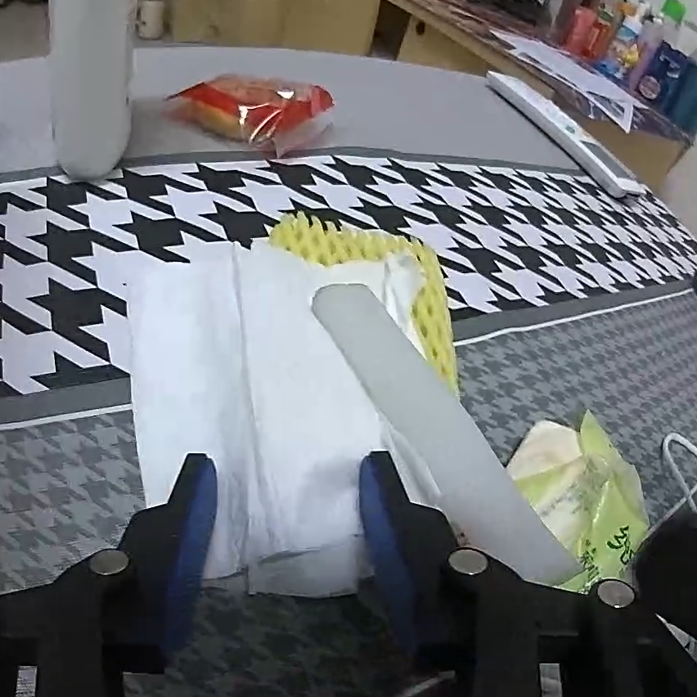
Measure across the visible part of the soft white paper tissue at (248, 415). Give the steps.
Actual size ~ 7.4 cm
Endpoints: (131, 399), (388, 434)
Apparent size = sqrt((388 - 131)**2 + (434 - 399)**2) = 259 px
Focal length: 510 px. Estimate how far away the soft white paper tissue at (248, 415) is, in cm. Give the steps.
Depth = focal length * actual size / apparent size = 510 * 7.4 / 259 = 14.6 cm
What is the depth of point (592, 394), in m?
0.19
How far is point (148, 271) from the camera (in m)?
0.17
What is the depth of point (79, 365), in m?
0.15
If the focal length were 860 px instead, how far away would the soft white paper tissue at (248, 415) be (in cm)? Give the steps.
Depth = focal length * actual size / apparent size = 860 * 7.4 / 259 = 24.6 cm
